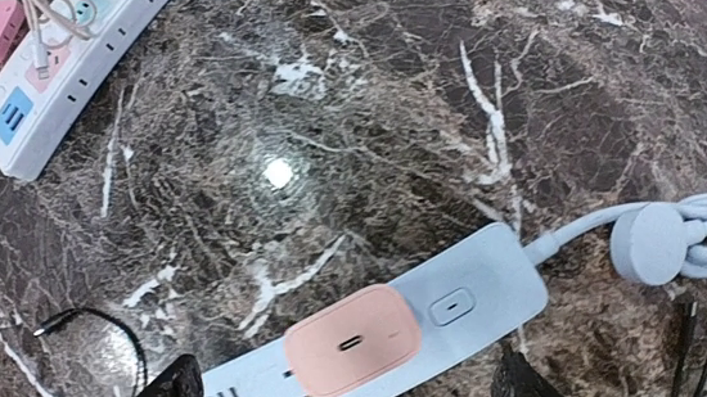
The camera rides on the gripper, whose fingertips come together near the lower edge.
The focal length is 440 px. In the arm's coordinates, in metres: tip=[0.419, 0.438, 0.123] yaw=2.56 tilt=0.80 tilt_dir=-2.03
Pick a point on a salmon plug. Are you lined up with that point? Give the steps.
Salmon plug: pixel (354, 341)
Going straight down, the gripper lands at: (362, 362)
Gap right in the image ≈ -0.004 m
Gap up in the image ≈ 0.007 m
Image right, in the arm's axes = (cos(yaw), sin(yaw)) = (cos(2.56), sin(2.56)) = (-0.836, 0.549)
Image up, in the arm's axes = (-sin(yaw), cos(yaw)) = (-0.549, -0.836)
Move = gap right × image right + gap up × image up = -0.004 × (-0.836, 0.549) + 0.007 × (-0.549, -0.836) = (0.000, -0.008) m
Target = tip + move = (0.419, 0.438) + (0.000, -0.008) = (0.419, 0.430) m
Distance to move = √(0.000² + (-0.008)²) = 0.008 m
Lined up (within 0.02 m)? 0.008 < 0.02, so yes
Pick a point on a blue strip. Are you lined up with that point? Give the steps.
Blue strip: pixel (499, 291)
Going straight down, the gripper lands at: (362, 362)
Gap right in the image ≈ 0.051 m
Gap up in the image ≈ 0.022 m
Image right, in the arm's axes = (cos(yaw), sin(yaw)) = (cos(2.56), sin(2.56)) = (-0.836, 0.549)
Image up, in the arm's axes = (-sin(yaw), cos(yaw)) = (-0.549, -0.836)
Move = gap right × image right + gap up × image up = 0.051 × (-0.836, 0.549) + 0.022 × (-0.549, -0.836) = (-0.055, 0.010) m
Target = tip + move = (0.419, 0.438) + (-0.055, 0.010) = (0.364, 0.448) m
Distance to move = √((-0.055)² + 0.010²) = 0.056 m
Lined up (within 0.02 m)? 0.056 ≥ 0.02, so no
